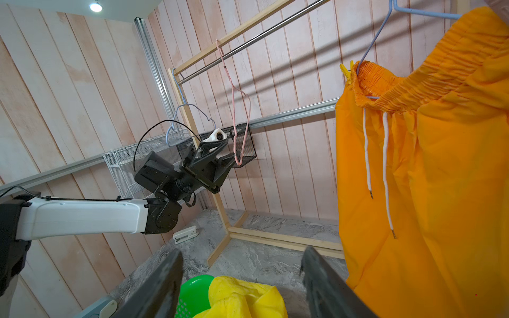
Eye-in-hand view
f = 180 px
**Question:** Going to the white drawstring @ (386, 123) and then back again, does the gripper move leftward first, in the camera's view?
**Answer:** no

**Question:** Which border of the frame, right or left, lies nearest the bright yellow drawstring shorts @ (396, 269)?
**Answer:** right

